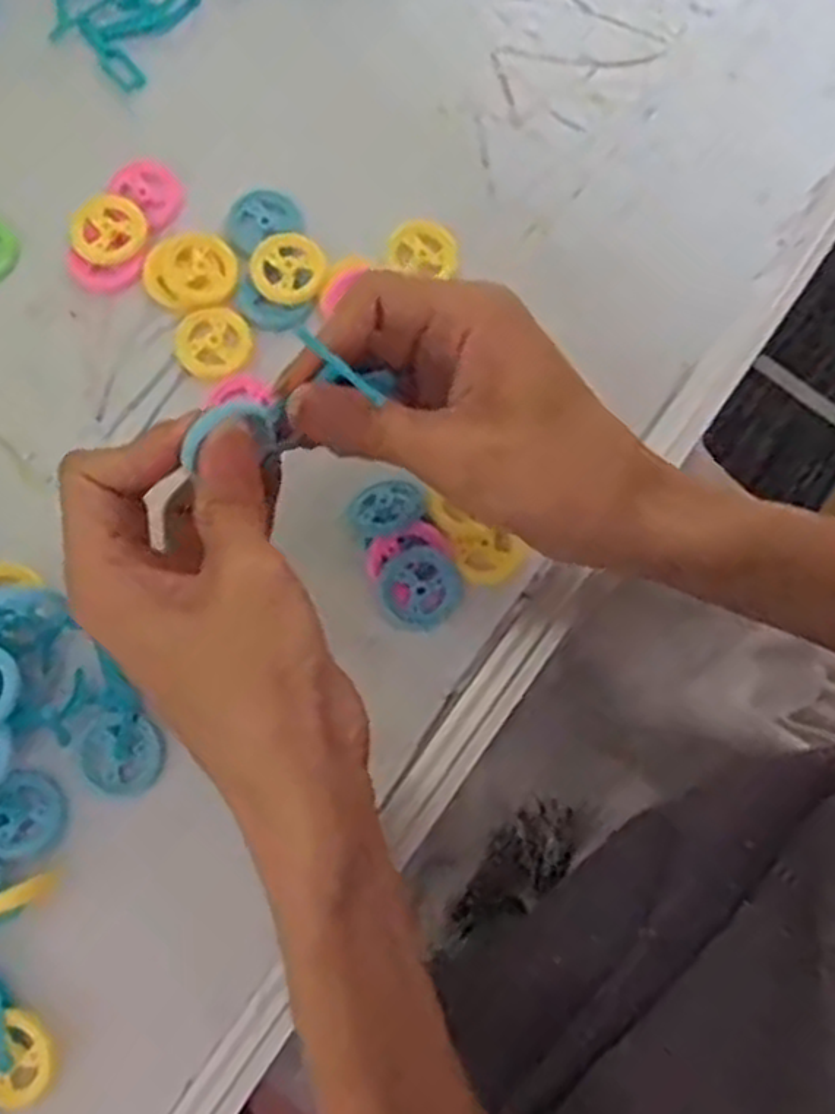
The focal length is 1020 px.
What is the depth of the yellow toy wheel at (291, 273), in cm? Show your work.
Edge pixels: (247, 268), (327, 268)
True span: about 3.1 cm
Span in the image = 327 - 247 = 80 px
Depth = focal length * true span / span in the image = 1020 * 3.1 / 80 = 39.5 cm
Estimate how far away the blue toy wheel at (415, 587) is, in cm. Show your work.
Edge pixels: (377, 587), (464, 587)
True span: about 3.1 cm
Span in the image = 464 - 377 = 87 px
Depth = focal length * true span / span in the image = 1020 * 3.1 / 87 = 36.3 cm
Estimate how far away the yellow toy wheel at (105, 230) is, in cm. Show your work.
Edge pixels: (69, 230), (150, 230)
True span: about 3.1 cm
Span in the image = 150 - 69 = 81 px
Depth = focal length * true span / span in the image = 1020 * 3.1 / 81 = 39.0 cm
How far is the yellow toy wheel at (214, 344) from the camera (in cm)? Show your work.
Edge pixels: (173, 344), (255, 344)
True span: about 3.2 cm
Span in the image = 255 - 173 = 82 px
Depth = focal length * true span / span in the image = 1020 * 3.2 / 82 = 39.8 cm
